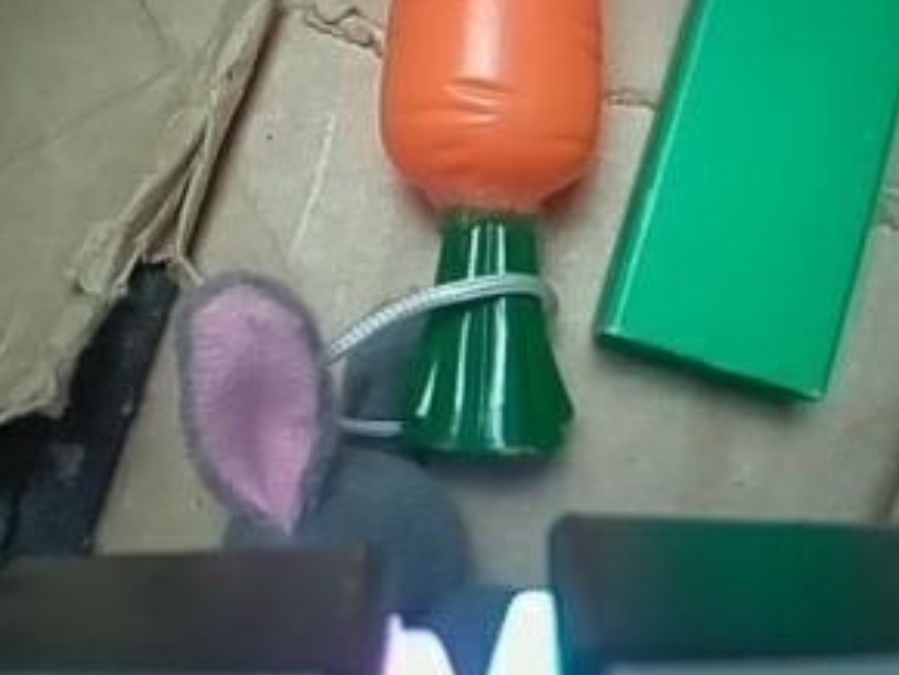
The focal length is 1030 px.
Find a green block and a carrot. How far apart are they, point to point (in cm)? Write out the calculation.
Green block: pixel (733, 277), depth: about 13.1 cm
Carrot: pixel (497, 4), depth: about 12.9 cm
Gap across the image: about 4.6 cm
Depth gap = 13.1 - 12.9 = 0.2 cm
Total distance = sqrt(gap across the image^2 + depth gap^2) = sqrt(4.6^2 + 0.2^2) = 4.6 cm
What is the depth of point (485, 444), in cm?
12.7
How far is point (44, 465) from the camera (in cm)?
14.1
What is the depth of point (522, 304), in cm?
13.1
